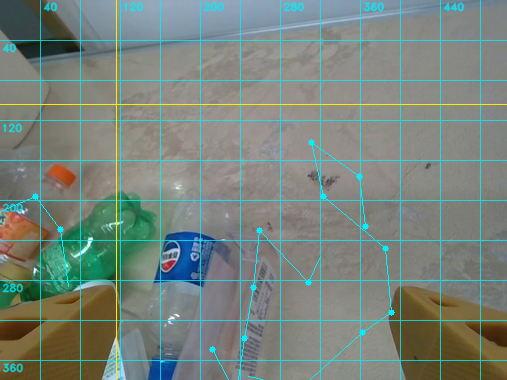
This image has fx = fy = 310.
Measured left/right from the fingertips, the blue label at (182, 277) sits 0.056 meters to the left.
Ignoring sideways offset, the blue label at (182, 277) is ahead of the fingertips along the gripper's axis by 0.118 meters.
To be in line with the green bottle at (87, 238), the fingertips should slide 0.155 meters to the left.
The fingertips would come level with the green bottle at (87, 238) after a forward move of 0.166 meters.
